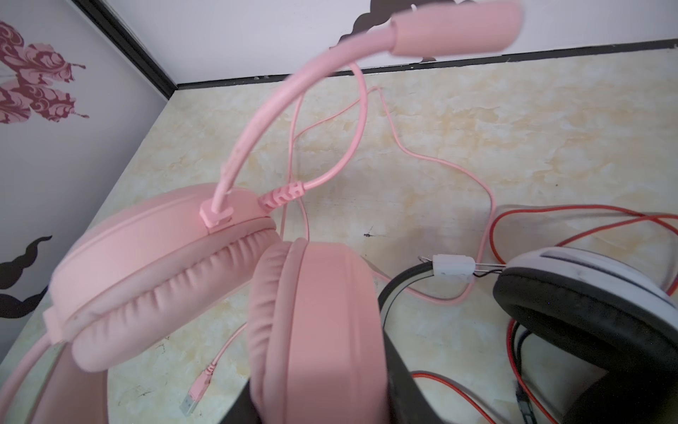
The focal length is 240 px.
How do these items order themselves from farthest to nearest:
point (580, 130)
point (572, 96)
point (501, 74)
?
point (501, 74) → point (572, 96) → point (580, 130)

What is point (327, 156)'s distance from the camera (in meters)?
0.380

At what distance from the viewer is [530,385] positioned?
20.9 cm

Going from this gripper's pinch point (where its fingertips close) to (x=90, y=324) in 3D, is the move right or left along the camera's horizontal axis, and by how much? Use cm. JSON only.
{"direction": "left", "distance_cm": 10.0}

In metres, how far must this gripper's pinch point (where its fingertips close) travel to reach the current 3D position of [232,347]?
0.256

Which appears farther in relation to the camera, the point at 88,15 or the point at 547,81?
the point at 88,15

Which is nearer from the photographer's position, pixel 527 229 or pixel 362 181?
pixel 527 229

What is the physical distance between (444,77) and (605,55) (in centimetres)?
20.6

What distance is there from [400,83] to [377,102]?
52 mm

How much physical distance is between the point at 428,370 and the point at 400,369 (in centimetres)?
21.1

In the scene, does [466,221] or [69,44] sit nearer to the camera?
[466,221]

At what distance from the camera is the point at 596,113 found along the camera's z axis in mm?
298

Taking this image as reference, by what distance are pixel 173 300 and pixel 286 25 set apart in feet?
1.612

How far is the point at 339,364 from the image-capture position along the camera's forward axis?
0.203 ft

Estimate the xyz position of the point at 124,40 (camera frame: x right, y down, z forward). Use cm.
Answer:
(-45.4, -33.2, 52.6)

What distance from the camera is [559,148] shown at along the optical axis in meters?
0.291

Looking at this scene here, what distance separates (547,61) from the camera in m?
0.351

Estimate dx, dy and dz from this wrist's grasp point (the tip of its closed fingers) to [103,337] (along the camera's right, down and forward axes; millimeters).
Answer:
(-93, 3, 5)

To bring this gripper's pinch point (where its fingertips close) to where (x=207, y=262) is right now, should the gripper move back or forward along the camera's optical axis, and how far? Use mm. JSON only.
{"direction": "forward", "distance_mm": 17}

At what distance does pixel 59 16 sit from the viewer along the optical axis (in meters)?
0.445

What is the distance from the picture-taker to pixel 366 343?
6.7 centimetres

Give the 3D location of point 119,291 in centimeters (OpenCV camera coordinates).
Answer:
(-8.7, 3.5, 9.9)

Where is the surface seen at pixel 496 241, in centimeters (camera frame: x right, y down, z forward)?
(18.7, 4.2, 26.5)

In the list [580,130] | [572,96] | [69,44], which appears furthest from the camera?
[69,44]

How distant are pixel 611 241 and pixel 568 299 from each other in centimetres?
15.6

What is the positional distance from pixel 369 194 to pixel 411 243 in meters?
0.083

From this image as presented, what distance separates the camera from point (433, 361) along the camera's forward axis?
0.766 feet
